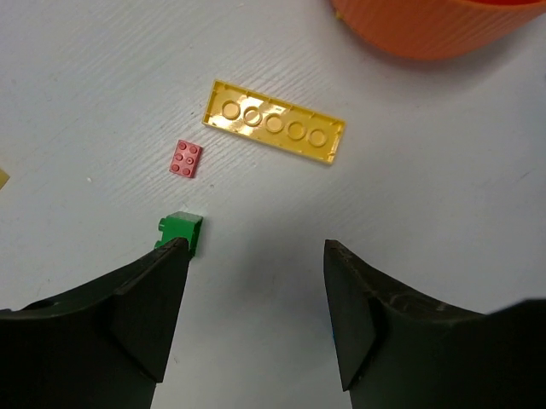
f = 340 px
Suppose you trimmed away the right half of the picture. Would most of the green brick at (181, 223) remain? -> yes
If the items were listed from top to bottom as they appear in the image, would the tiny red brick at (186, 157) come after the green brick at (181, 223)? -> no
